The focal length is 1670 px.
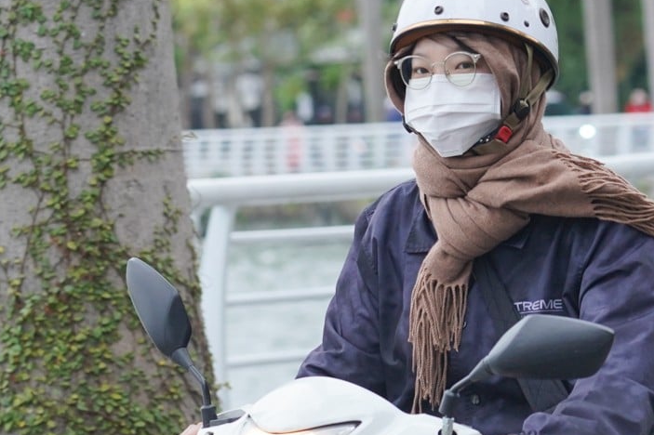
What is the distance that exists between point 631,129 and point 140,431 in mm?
25440

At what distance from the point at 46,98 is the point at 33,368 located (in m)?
0.68

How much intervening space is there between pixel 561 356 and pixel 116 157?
2263mm

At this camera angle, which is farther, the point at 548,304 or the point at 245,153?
the point at 245,153

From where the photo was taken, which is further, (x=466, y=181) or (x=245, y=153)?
(x=245, y=153)

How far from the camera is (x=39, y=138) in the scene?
421cm

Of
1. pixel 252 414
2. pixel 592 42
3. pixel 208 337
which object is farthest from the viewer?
pixel 592 42

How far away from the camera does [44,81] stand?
4.20 metres

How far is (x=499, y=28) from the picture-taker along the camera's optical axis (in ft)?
8.78

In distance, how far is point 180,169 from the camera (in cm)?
446

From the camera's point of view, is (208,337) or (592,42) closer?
(208,337)

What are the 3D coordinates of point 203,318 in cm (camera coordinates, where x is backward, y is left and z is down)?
(-464, 34, 28)

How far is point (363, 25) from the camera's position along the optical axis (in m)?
39.0

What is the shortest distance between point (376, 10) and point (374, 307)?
3558 cm

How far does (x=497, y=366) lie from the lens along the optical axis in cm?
219

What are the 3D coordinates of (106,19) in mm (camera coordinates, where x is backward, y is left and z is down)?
(-4251, 558, -503)

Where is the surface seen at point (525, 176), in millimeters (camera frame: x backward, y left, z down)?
(-2674, -318, -67)

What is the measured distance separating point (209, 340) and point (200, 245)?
35 cm

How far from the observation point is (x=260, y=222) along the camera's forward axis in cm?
3884

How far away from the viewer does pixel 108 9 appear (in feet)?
14.0

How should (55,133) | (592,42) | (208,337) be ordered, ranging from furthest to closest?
(592,42) → (208,337) → (55,133)

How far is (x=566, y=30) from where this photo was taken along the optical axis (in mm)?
58455

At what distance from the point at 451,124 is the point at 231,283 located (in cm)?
2354
